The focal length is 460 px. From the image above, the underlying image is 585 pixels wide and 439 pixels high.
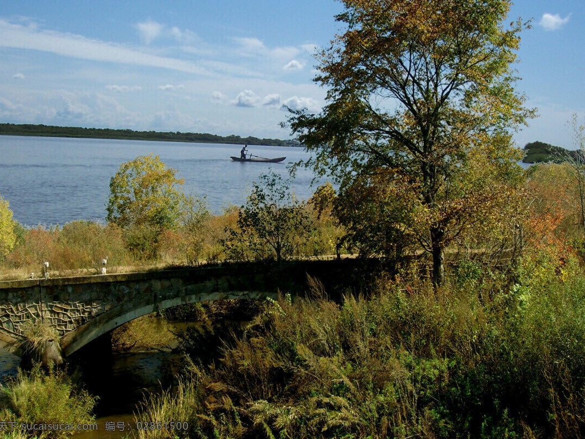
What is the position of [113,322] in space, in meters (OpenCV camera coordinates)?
(-5.08, 2.92, 13.16)

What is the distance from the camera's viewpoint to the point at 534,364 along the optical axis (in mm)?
6433

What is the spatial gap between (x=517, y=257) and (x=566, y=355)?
559 cm

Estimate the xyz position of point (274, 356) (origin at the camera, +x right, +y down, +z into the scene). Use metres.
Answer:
(-0.34, 2.69, 9.01)

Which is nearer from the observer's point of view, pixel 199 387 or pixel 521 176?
pixel 199 387

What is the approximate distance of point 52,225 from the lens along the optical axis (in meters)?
31.0

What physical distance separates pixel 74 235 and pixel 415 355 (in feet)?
73.1

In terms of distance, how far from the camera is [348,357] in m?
8.36

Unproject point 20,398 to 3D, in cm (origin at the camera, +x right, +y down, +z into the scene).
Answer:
(-653, 429, 1116)

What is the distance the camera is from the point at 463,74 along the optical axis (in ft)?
38.5

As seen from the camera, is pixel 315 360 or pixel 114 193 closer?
pixel 315 360

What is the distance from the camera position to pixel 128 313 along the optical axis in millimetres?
13125

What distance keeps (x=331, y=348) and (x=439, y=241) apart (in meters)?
4.16

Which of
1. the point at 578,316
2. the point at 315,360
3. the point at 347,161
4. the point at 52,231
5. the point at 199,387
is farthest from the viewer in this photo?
the point at 52,231

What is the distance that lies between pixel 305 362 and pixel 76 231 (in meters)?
21.9

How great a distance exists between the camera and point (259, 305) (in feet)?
55.1

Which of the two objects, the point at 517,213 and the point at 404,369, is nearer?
the point at 404,369

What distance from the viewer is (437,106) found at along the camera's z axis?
11.5 m

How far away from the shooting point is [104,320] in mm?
13175

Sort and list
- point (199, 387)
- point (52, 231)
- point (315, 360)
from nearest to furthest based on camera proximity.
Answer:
point (315, 360) → point (199, 387) → point (52, 231)

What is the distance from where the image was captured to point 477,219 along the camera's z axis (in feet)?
34.3

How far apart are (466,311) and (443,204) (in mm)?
3491

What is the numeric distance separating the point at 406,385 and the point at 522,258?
19.5ft
